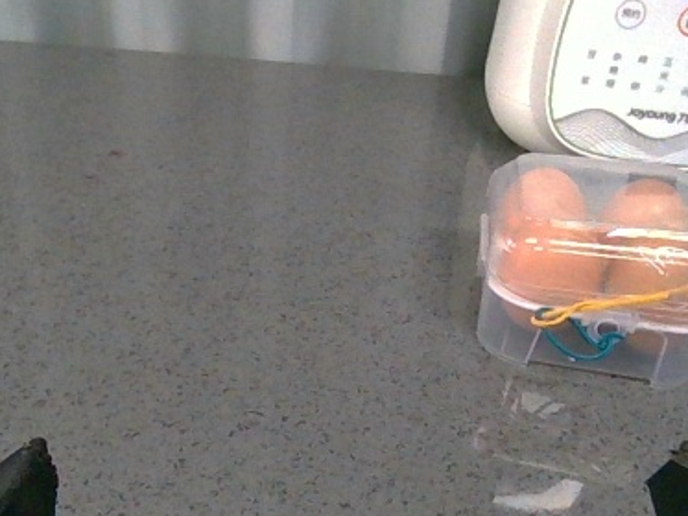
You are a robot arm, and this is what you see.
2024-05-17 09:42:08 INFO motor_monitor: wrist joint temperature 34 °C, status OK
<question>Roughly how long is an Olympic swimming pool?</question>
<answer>An Olympic swimming pool is 50 metres long.</answer>
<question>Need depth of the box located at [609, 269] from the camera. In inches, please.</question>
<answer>Roughly 12.2 inches</answer>
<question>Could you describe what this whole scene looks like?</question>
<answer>A speckled grey surface fills most of the view, with a clear plastic container of brownish-orange eggs on the right. Behind the container is a white appliance with a printed panel, and a pale, shiny backdrop runs along the top. Dark gripper tips poke in at the two bottom corners.</answer>
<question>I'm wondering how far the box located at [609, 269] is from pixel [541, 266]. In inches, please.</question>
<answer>Roughly 1.1 inches</answer>
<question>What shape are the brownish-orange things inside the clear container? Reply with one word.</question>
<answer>Oval</answer>
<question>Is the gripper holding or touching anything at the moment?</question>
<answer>No, the gripper doesn't appear to be holding anything.</answer>
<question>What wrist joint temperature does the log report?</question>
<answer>The log reports a wrist joint temperature of 34 °C.</answer>
